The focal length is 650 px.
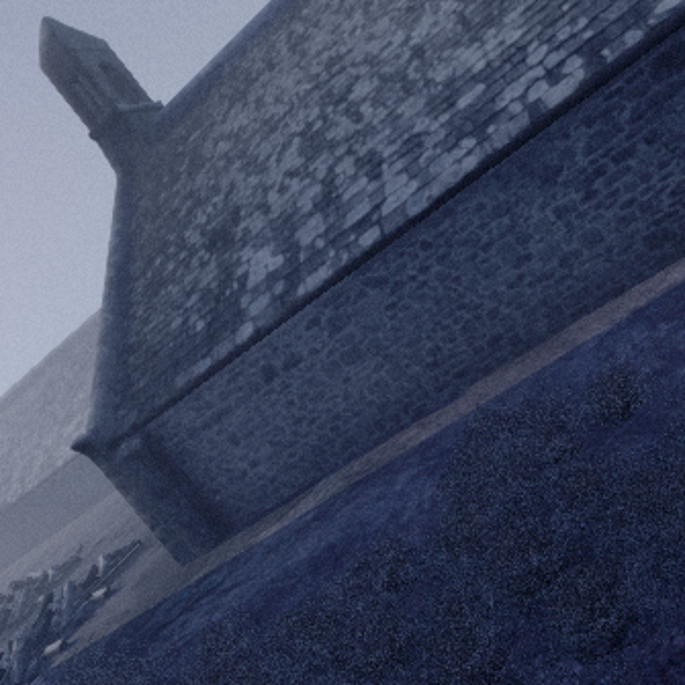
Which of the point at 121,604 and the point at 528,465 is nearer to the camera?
the point at 528,465

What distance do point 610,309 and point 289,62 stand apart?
357 inches

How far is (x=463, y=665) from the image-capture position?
5.05 m

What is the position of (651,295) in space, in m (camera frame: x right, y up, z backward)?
(4.29, 0.67, -8.73)

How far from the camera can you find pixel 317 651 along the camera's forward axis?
677cm

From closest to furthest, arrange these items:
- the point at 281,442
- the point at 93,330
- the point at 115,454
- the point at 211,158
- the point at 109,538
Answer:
1. the point at 281,442
2. the point at 115,454
3. the point at 211,158
4. the point at 109,538
5. the point at 93,330

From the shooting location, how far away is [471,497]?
7049 millimetres

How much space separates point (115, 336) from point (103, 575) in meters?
7.08

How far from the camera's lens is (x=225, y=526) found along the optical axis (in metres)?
14.0

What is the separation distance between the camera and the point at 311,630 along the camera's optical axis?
23.0 ft

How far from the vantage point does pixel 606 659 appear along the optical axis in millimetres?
4273

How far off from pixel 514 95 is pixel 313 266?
4374 millimetres

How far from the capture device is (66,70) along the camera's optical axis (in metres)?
17.6

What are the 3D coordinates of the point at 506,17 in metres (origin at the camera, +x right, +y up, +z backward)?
(2.66, 5.30, -9.78)

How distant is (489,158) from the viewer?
919cm

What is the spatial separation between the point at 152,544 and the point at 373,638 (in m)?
13.5

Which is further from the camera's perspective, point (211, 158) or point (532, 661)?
point (211, 158)

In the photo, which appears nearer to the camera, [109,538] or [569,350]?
[569,350]

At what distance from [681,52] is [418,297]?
5.31 metres

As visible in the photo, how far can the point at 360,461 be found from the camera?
1186 centimetres

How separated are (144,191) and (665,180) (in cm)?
1279

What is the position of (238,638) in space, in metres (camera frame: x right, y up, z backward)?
(-1.15, -3.34, -8.39)

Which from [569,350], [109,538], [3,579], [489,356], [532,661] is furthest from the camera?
[3,579]
